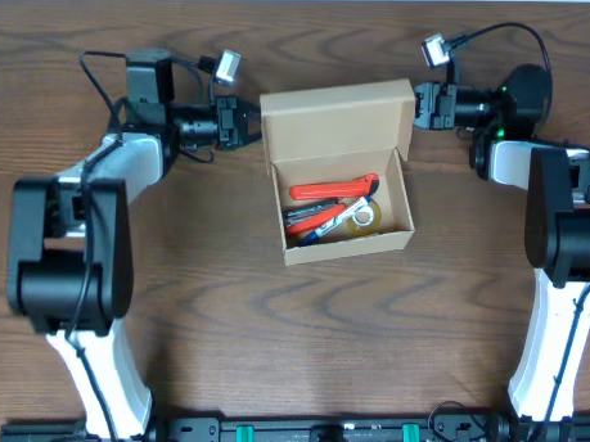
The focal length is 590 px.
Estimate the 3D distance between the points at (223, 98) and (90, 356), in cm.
36.9
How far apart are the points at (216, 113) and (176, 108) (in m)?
0.06
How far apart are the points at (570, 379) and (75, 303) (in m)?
0.53
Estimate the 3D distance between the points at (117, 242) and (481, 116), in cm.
53.4
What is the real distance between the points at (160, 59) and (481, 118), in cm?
44.1
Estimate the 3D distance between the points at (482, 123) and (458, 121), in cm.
3.6
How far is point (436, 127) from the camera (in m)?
0.80
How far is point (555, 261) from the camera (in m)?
0.58
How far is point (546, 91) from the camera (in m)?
0.74
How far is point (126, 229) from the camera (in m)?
0.54
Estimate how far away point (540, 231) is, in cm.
59.3
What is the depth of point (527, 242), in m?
0.63
